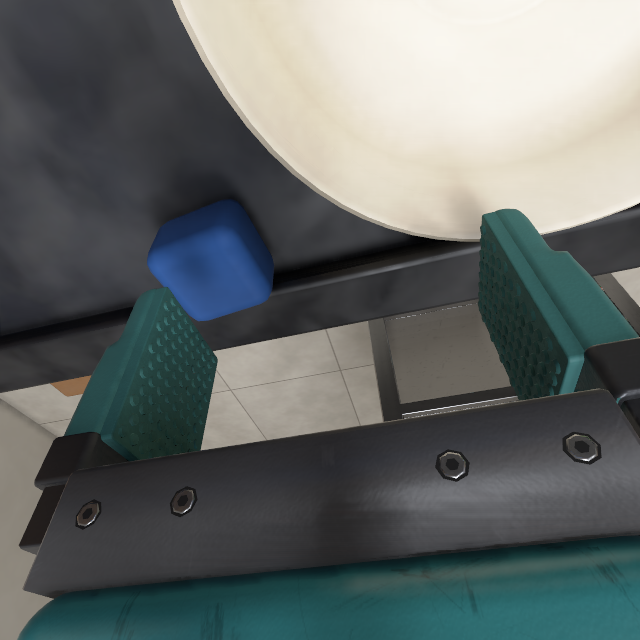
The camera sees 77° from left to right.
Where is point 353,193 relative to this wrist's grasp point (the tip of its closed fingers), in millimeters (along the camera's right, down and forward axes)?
(7, -32, -6)

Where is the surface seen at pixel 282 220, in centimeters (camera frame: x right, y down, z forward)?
(-1.8, -4.8, 19.6)

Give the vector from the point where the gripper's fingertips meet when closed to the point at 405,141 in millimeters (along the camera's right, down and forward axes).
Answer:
(28, -57, 14)

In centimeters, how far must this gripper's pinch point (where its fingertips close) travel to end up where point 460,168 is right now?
6.9

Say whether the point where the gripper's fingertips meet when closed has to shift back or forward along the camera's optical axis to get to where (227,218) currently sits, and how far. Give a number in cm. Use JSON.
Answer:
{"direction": "forward", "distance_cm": 3.8}

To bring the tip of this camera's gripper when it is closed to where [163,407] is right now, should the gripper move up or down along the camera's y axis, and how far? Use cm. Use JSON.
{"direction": "down", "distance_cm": 3.1}

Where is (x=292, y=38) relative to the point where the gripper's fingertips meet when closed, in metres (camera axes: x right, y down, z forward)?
(-0.011, -0.078, -0.009)

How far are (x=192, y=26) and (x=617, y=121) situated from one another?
5.35 inches

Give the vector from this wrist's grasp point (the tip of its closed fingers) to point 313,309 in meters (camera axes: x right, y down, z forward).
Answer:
(-0.007, 0.002, 0.087)

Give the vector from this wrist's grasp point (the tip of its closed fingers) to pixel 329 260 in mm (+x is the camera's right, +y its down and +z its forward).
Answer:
(2, -24, 83)

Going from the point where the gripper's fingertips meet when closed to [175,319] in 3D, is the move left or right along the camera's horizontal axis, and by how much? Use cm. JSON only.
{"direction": "left", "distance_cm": 4.8}

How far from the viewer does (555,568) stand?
1.89 inches

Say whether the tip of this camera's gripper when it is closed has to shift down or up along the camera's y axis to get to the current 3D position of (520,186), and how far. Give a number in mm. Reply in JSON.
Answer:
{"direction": "up", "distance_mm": 39}

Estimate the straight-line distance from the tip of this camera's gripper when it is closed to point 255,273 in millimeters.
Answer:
59

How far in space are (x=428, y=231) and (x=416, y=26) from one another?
0.07 meters

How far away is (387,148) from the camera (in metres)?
0.14

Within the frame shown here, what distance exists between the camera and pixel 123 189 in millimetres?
182

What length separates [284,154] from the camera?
0.11 m

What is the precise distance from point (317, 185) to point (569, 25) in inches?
4.05

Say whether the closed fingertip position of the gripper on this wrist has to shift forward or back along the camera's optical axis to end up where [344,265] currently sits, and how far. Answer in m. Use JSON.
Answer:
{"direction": "forward", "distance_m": 0.074}
